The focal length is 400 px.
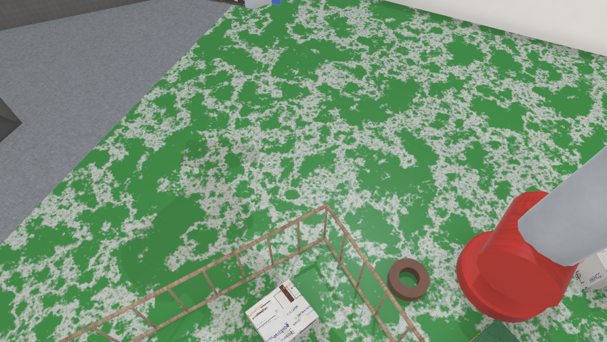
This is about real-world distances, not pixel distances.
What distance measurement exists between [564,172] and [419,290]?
0.388 m

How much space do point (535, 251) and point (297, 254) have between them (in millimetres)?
341

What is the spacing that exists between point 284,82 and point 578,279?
0.655 m

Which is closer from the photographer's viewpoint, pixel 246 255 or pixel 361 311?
pixel 361 311

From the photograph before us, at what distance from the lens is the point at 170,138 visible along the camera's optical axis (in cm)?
80.8

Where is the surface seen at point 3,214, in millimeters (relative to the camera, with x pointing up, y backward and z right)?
(-163, -1508, -1120)

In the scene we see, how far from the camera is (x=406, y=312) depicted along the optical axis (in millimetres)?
610

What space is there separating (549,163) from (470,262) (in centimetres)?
30.1

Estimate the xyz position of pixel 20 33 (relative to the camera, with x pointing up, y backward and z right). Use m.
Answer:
(0.724, -2.129, -1.492)

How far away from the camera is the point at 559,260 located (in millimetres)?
475

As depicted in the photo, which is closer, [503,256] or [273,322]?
[503,256]

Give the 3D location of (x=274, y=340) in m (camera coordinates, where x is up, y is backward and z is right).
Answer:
(-0.236, -0.561, -0.041)

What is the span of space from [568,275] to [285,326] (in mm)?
369

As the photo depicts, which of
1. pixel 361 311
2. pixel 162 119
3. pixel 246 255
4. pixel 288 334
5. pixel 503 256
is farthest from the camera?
pixel 162 119

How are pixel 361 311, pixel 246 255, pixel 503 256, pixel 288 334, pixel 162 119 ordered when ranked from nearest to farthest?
pixel 503 256 → pixel 288 334 → pixel 361 311 → pixel 246 255 → pixel 162 119

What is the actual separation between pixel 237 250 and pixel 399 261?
0.259 m

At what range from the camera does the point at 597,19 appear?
89.0cm

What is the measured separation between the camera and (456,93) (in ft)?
2.870

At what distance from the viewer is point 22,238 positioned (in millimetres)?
685

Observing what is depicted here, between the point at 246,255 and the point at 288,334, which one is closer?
the point at 288,334

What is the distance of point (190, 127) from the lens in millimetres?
824

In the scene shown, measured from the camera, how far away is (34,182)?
5.217 feet

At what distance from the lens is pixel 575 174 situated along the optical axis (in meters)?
0.424
